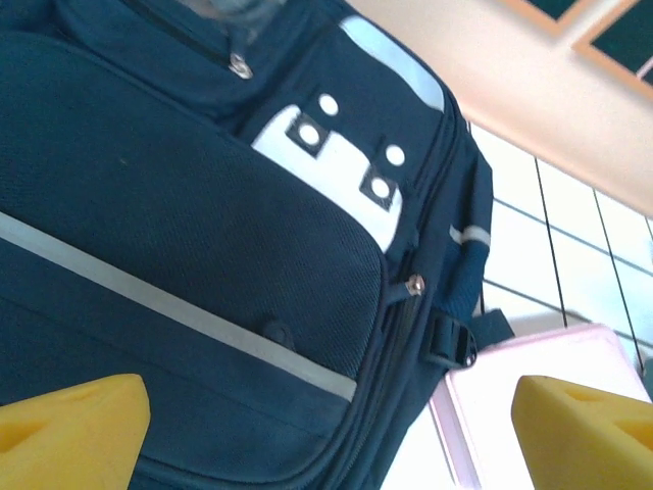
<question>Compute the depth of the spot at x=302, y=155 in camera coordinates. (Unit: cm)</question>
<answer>25.3 centimetres</answer>
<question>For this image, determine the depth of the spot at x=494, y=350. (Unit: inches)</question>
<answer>10.8 inches</answer>
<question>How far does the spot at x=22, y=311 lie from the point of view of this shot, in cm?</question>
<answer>15.4 centimetres</answer>
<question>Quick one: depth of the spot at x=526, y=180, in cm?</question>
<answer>44.9 centimetres</answer>
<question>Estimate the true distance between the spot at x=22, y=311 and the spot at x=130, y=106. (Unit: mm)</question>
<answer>111 millimetres</answer>
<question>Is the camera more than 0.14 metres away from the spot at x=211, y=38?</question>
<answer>Yep</answer>
